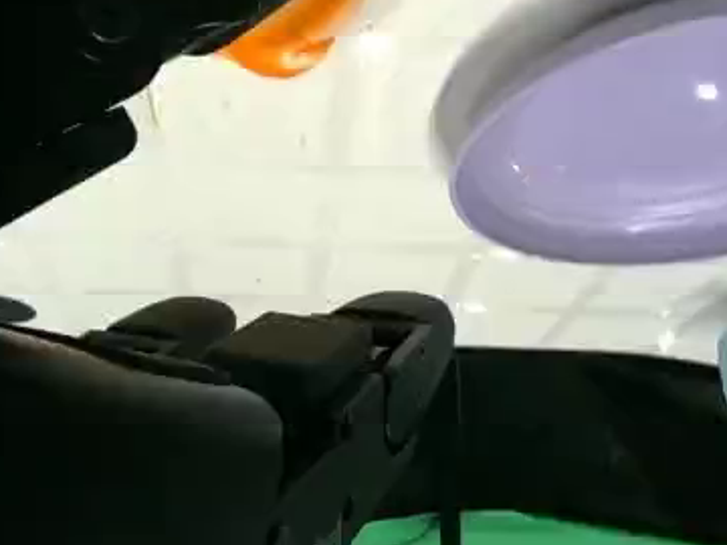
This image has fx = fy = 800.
Question: Which one's further back, the point at <227, 162> or the point at <316, 221>?
Answer: The point at <316, 221> is the more distant one.

Question: Distance to the point at <586, 269> exceeds distance to the point at <326, 148> by how much? Roughly is fine.
Answer: Close to 13 cm.

Question: I want to know how far the point at <445, 277> is from the camera. Roughly is fine.
Answer: Around 51 cm.

Question: What's the range from the camera to the point at <192, 99>? Roughly is fine.
Answer: I'd say 33 cm.

Question: Kindly provide the distance between the point at <586, 269> and the point at <275, 287>. Roughly is fine.
Answer: I get 20 cm.

